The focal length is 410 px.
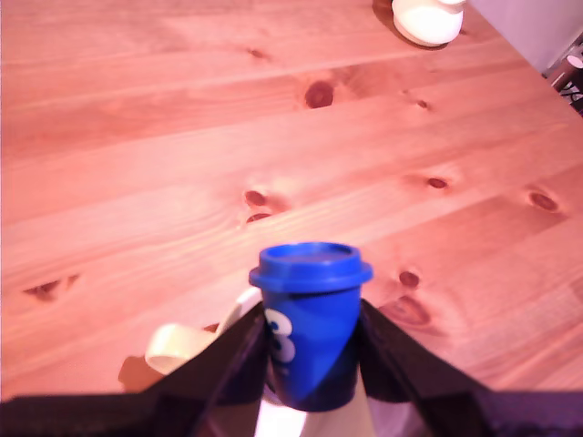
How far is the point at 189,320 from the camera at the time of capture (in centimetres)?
25.3

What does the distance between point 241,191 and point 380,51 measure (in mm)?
256

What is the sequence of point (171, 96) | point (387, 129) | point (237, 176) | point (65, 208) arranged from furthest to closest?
point (387, 129) > point (171, 96) > point (237, 176) > point (65, 208)

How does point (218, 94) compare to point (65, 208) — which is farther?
point (218, 94)

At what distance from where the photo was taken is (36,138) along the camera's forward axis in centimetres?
29.5

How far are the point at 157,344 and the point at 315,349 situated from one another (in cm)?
10.0

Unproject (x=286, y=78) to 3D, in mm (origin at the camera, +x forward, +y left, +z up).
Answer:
(394, 8, 137)

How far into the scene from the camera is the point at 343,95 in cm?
40.1

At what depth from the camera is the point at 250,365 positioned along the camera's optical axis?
99mm

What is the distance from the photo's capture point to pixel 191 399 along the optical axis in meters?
0.068

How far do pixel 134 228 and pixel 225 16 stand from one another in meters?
0.261

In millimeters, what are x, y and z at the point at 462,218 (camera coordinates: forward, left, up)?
(351, -143, 3)

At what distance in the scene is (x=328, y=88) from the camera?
40.1cm

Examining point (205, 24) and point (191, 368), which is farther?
point (205, 24)

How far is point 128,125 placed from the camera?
12.63 inches

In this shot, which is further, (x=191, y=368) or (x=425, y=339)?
(x=425, y=339)

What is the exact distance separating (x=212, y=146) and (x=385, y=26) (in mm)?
287

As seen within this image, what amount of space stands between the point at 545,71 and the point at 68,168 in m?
1.202

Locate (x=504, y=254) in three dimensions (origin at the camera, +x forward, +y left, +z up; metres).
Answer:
(0.341, -0.173, -0.027)

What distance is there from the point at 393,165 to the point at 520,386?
0.640 feet

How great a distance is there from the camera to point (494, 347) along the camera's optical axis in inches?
11.53

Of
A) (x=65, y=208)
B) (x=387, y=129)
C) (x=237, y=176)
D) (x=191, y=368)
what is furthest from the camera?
(x=387, y=129)

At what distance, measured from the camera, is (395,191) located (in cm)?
35.0
